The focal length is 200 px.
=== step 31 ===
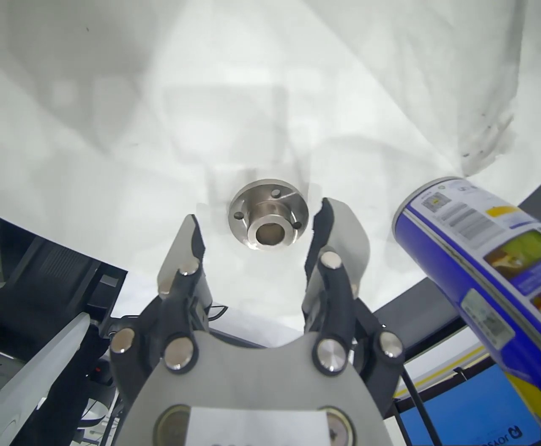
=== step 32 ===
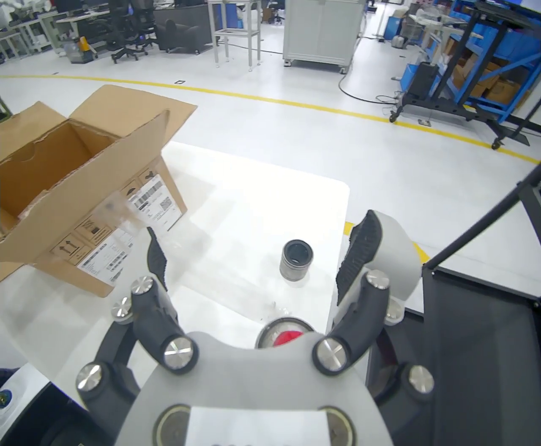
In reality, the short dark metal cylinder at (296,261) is 4.8 cm wide.
